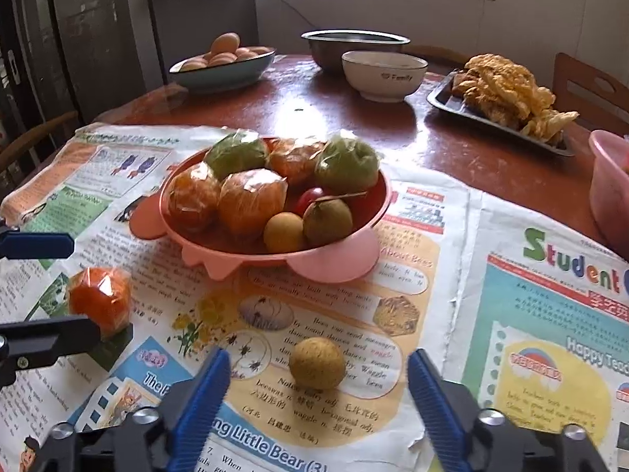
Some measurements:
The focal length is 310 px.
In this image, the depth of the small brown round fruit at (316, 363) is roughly 123 mm.
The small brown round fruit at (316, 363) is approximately 24 mm in width.
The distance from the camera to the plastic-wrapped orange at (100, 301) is 133 mm.
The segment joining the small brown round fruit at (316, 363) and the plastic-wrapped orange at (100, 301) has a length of 114 mm.
